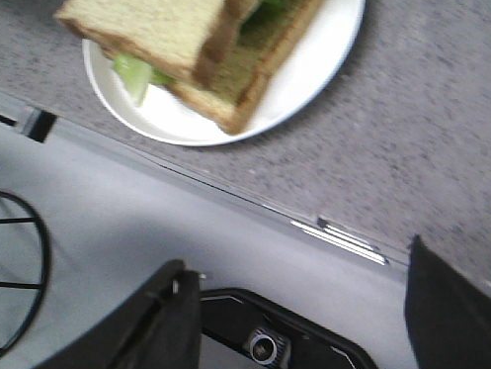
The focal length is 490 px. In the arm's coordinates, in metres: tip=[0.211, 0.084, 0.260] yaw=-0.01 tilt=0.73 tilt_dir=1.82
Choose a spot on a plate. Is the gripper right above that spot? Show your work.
Plate: pixel (162, 120)
Spot straight below the gripper: (366, 312)
Gap right in the image ≈ -0.120 m
Gap up in the image ≈ 0.120 m
Image right, in the arm's axes = (cos(yaw), sin(yaw)) = (cos(-0.01), sin(-0.01)) = (1.000, -0.010)
Image up, in the arm's axes = (-sin(yaw), cos(yaw)) = (0.010, 1.000)
Move = gap right × image right + gap up × image up = -0.120 × (1.000, -0.010) + 0.120 × (0.010, 1.000) = (-0.119, 0.121) m
Goal = tip + move = (0.211, 0.084) + (-0.119, 0.121) = (0.092, 0.205) m
Distance to move = √((-0.119)² + 0.121²) = 0.170 m
Lined up (within 0.02 m)? 0.170 ≥ 0.02, so no
